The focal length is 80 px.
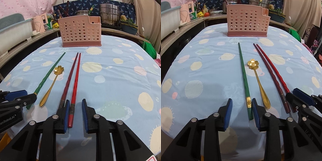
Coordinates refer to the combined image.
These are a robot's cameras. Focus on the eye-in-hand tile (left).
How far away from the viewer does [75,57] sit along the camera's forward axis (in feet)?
0.810

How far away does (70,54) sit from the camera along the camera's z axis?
0.266 meters

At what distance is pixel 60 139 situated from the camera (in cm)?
8.3

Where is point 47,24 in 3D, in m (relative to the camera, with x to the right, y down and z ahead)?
(-0.409, -0.718, 0.721)

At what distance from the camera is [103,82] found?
159 mm

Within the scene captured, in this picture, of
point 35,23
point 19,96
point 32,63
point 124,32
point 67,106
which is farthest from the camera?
point 124,32

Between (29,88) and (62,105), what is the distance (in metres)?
0.107

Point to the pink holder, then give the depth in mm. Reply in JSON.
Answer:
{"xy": [80, 33], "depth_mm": 287}

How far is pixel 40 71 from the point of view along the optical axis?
0.210m

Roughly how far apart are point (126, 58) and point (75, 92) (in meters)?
0.215

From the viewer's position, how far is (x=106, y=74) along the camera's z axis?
176 millimetres

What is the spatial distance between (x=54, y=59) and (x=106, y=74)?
0.182 metres

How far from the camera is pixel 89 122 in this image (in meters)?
0.071

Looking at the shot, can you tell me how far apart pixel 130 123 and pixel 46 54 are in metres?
0.361

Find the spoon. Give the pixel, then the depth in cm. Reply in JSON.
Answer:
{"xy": [52, 85], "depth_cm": 16.3}

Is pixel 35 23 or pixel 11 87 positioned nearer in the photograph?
pixel 11 87

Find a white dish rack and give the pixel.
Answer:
(8, 36)

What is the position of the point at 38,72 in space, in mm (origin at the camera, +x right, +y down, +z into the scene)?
(-125, -26, 207)

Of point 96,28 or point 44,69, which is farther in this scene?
point 96,28

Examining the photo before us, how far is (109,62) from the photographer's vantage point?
0.693 ft
